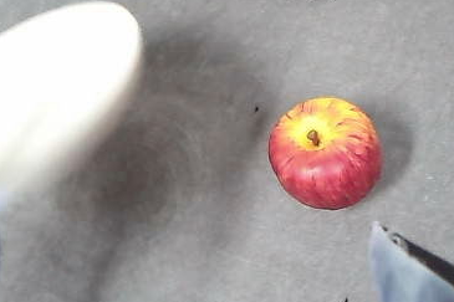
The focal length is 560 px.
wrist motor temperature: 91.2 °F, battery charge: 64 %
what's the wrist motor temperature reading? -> 91.2 °F
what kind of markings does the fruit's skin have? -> streaks of red over yellow
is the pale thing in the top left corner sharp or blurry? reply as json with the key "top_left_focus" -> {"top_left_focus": "blurry"}
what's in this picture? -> a red and yellow apple sits on a plain grey surface, with a blurry white rounded shape at the top left and part of a bluish-grey piece at the bottom right.
Estimate the distance from the fingertips to the point @ (19, 113). Give it in centimetres. Answer in a sentence. -> The fingertips are 31.5cm from the point @ (19, 113).
